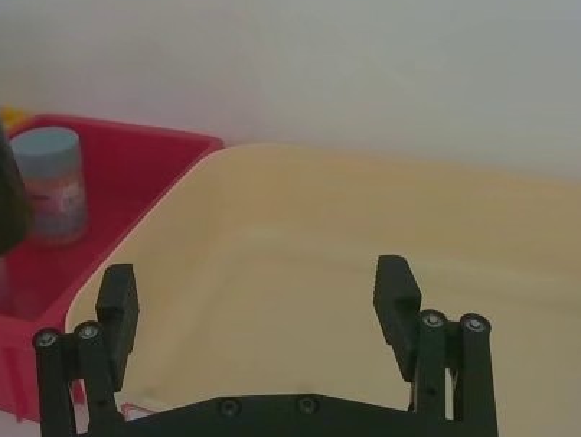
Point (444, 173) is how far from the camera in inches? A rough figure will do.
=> 16
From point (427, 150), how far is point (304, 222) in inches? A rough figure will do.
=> 4
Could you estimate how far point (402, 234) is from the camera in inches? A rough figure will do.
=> 17
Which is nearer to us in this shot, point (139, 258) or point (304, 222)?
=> point (139, 258)
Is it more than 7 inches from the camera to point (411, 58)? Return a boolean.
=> True
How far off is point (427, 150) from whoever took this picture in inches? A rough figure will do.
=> 16
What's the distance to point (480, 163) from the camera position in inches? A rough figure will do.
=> 16
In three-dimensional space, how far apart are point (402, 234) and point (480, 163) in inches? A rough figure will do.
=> 3
